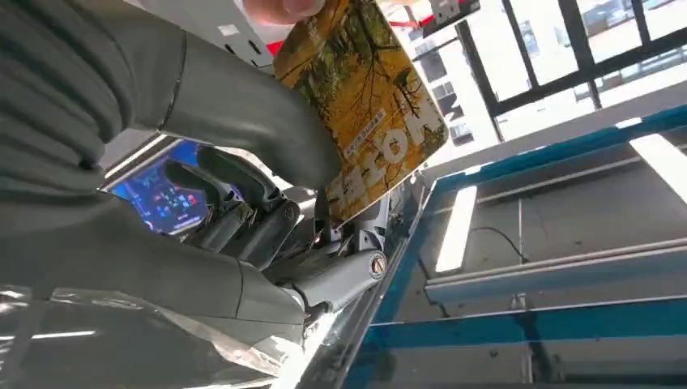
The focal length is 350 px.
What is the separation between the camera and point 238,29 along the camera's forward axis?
1.01 meters

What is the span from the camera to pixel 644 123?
3.00 m

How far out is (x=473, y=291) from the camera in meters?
2.29

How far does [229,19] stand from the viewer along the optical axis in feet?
3.26

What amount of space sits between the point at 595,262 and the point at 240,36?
2.01 metres

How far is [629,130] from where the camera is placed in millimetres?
3062

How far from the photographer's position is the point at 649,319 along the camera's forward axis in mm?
1586

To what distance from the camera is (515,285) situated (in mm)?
2121

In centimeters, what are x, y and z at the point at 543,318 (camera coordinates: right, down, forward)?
(108.5, 66.0, 189.5)

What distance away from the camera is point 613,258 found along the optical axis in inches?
71.03

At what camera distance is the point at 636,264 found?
1.76 m

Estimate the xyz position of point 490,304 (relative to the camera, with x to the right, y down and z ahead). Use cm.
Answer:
(93.9, 68.8, 223.7)

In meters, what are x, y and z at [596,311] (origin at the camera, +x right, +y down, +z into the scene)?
(1.246, 0.566, 1.711)
